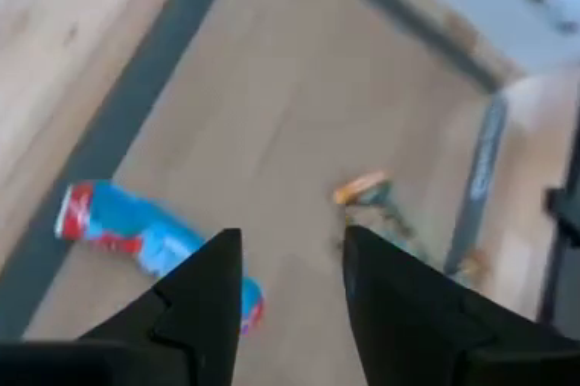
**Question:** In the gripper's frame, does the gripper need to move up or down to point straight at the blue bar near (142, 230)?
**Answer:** Down.

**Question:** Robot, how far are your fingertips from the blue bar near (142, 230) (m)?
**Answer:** About 0.167 m.

